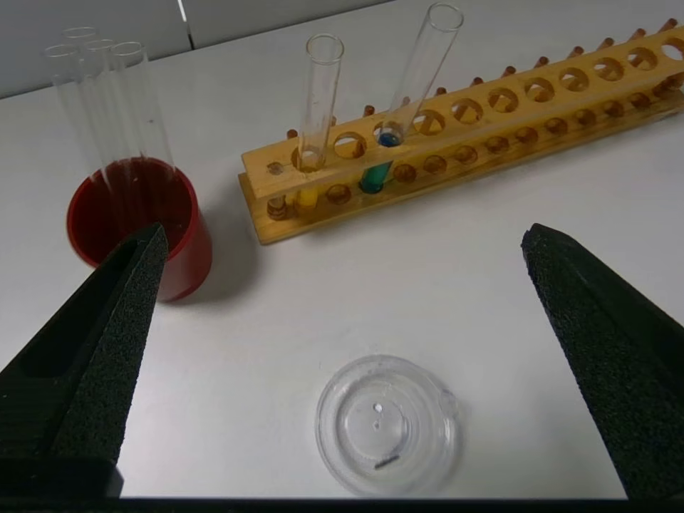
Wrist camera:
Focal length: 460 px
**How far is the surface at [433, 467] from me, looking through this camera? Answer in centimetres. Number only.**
32.7

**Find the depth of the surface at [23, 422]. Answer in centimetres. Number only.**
6.4

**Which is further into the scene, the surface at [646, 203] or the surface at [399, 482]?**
surface at [646, 203]

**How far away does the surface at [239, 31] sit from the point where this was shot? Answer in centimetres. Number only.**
44.1

